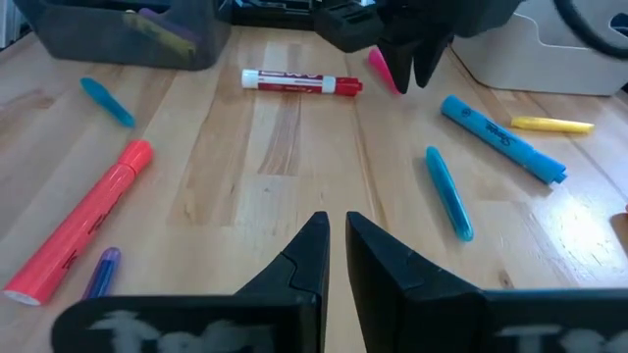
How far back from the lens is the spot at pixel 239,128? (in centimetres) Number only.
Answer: 28.1
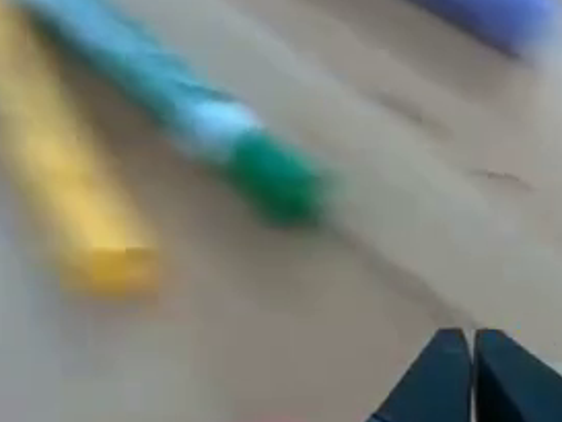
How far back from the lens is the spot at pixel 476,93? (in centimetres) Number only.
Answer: 19.4
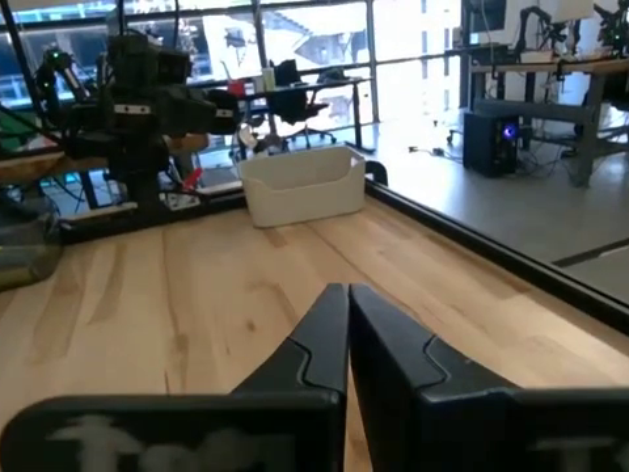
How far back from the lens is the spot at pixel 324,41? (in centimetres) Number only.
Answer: 455.1
